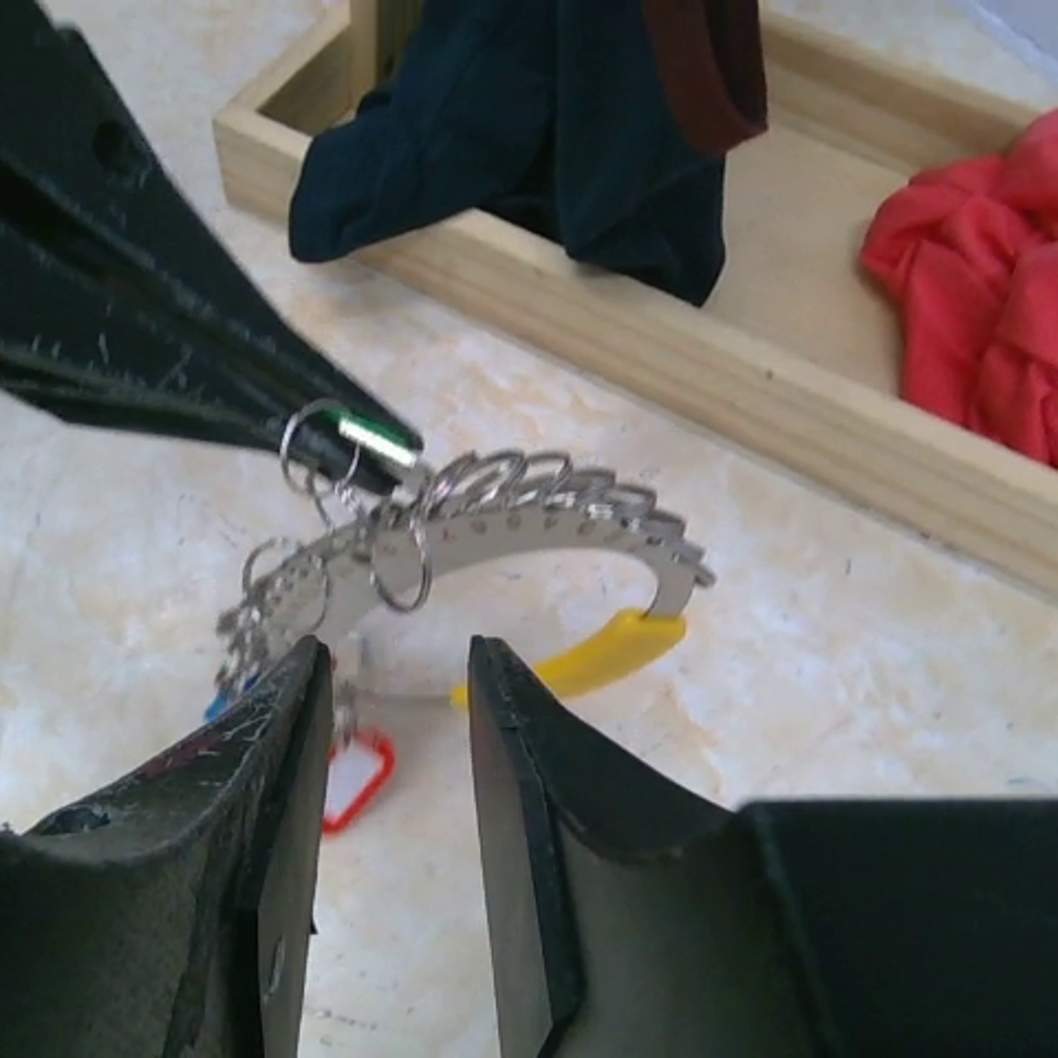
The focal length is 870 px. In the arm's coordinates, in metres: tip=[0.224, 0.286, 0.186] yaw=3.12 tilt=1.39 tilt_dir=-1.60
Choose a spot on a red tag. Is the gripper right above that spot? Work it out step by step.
Red tag: at (362, 765)
Where the gripper would land: (379, 841)
Error right in the picture ≈ -0.006 m
Error up in the picture ≈ 0.020 m
Picture right, in the arm's axes = (cos(yaw), sin(yaw)) = (cos(3.12), sin(3.12)) = (-1.000, 0.022)
Picture up, in the arm's axes = (-sin(yaw), cos(yaw)) = (-0.022, -1.000)
Move = error right × picture right + error up × picture up = -0.006 × (-1.000, 0.022) + 0.020 × (-0.022, -1.000) = (0.006, -0.020) m
Target = tip + move = (0.224, 0.286) + (0.006, -0.020) = (0.230, 0.266) m
Length of the move = √(0.006² + (-0.020)²) = 0.021 m
Lined up (within 0.02 m)? 0.021 ≥ 0.02, so no
